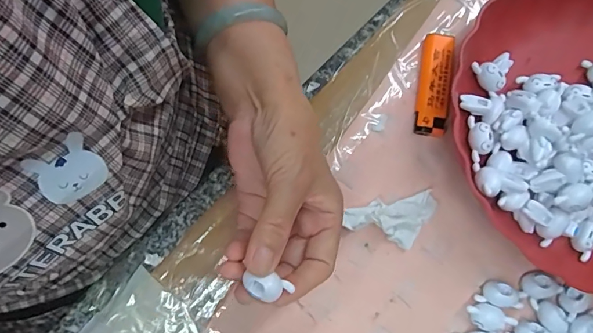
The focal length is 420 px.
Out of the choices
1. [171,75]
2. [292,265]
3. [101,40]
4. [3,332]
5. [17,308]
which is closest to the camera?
[101,40]

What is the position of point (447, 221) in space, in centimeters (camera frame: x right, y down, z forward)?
(11.6, 4.2, 32.3)

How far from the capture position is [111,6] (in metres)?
0.20

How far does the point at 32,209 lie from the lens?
0.21 meters

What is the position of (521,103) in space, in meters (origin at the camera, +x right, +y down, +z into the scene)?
(0.163, -0.046, 0.306)

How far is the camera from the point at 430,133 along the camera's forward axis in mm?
327

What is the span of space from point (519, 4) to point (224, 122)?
260 millimetres

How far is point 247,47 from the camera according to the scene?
279mm

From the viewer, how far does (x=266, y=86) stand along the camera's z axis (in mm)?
272

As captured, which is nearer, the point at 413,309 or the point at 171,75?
the point at 171,75

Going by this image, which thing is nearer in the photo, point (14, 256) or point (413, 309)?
point (14, 256)

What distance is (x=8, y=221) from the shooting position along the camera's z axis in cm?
20.9

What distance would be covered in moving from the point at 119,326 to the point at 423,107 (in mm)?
280

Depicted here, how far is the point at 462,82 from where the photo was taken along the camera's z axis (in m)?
0.33

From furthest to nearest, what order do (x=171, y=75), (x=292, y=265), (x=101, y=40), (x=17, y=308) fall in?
(x=17, y=308), (x=292, y=265), (x=171, y=75), (x=101, y=40)

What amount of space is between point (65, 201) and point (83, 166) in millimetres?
21

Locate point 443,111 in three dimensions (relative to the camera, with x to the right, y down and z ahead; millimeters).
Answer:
(113, -43, 325)

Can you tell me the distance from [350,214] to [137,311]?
0.17 metres

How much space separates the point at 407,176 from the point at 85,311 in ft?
0.87

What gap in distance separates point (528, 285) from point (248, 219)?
21.1 cm

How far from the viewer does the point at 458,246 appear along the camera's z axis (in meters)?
0.32

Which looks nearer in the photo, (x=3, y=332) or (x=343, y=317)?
(x=343, y=317)

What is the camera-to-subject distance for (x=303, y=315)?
31.0cm
